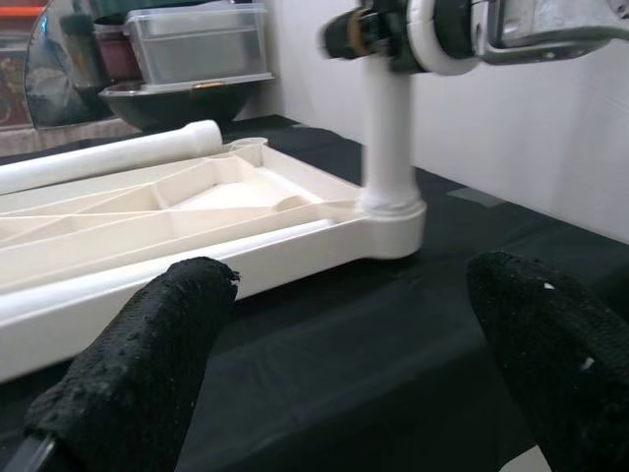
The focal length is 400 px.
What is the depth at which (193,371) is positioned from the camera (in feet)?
0.25

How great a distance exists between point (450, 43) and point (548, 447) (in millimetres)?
206

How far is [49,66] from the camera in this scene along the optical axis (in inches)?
37.51

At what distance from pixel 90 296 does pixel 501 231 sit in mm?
330

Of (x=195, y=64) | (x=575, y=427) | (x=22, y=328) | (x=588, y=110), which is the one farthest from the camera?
(x=195, y=64)

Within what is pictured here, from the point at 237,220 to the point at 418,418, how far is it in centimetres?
19.4

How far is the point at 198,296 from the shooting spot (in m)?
0.08

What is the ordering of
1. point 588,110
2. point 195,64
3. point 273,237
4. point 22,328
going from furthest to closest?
1. point 195,64
2. point 588,110
3. point 273,237
4. point 22,328

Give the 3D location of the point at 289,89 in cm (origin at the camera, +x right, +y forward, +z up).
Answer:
(-6.5, 89.3, 32.1)

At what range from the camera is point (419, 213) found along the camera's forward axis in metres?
0.30

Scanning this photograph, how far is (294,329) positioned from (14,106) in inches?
41.68

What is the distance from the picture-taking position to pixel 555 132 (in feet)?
1.26

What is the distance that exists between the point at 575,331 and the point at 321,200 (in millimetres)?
350

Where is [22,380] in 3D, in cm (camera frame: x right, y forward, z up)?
(-16.0, 21.5, -7.9)

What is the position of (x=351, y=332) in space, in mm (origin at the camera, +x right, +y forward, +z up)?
(20, 248, -61)

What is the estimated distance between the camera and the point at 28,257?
0.912 feet

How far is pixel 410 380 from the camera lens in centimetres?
21.5

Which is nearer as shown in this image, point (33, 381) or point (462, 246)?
point (33, 381)

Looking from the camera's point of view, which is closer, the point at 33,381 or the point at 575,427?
the point at 575,427

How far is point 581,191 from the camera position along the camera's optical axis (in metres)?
0.37

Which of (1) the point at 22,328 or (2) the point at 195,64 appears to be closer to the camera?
(1) the point at 22,328

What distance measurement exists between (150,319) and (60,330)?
190mm

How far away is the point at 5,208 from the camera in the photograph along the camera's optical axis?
39.7cm
